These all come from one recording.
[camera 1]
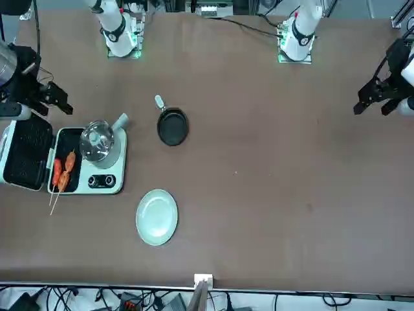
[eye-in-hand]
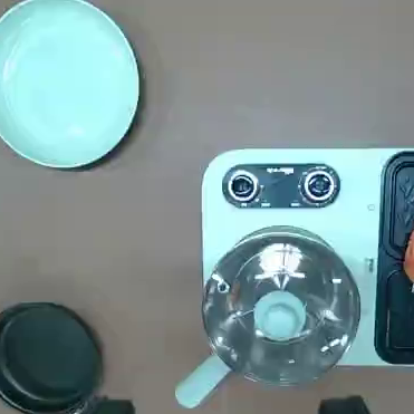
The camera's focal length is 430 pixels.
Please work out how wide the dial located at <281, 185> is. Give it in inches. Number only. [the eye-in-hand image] 2.0
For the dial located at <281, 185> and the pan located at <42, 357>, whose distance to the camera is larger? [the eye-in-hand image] pan
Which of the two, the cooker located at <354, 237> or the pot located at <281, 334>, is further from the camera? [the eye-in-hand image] cooker
